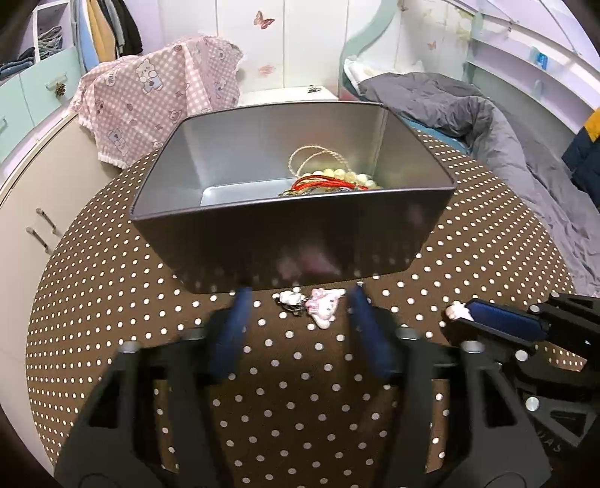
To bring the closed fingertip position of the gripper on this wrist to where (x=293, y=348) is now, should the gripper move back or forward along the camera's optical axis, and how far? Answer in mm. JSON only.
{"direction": "back", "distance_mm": 25}

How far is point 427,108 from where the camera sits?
2.772 ft

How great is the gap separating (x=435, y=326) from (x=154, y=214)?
0.15 metres

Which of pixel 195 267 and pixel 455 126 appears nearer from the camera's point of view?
pixel 195 267

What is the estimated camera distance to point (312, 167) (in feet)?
0.56

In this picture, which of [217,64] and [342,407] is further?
[217,64]

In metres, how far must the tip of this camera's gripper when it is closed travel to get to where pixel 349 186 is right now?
0.08

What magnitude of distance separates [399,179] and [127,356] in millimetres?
168

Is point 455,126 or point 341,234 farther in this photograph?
point 455,126

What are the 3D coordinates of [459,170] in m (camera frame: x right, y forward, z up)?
(0.172, 0.206, 0.067)

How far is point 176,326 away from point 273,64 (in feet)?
4.89

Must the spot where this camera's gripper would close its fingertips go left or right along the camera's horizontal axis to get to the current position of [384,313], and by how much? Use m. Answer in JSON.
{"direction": "right", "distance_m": 0.036}

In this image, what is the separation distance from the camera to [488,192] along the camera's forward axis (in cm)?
18.5

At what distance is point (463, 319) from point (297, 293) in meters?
0.10

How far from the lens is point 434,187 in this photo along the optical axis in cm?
7.9

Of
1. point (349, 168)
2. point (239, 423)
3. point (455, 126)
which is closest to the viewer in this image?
point (239, 423)

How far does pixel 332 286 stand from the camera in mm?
126

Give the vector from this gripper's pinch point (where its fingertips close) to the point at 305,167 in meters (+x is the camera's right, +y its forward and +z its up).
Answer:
(0.003, 0.037, 0.083)

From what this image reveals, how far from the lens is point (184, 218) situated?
74 mm

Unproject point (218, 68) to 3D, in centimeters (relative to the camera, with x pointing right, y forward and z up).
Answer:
(-37.7, 81.8, 74.4)

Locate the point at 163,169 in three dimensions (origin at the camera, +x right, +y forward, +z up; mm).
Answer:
(-72, 102, 33)

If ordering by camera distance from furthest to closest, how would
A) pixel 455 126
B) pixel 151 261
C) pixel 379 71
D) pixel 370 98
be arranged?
pixel 379 71 > pixel 370 98 > pixel 455 126 > pixel 151 261

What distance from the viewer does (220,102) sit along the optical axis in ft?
2.94

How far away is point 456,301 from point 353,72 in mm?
1434

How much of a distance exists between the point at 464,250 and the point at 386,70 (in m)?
1.58

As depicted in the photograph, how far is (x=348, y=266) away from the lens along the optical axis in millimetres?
116

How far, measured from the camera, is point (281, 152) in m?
0.16
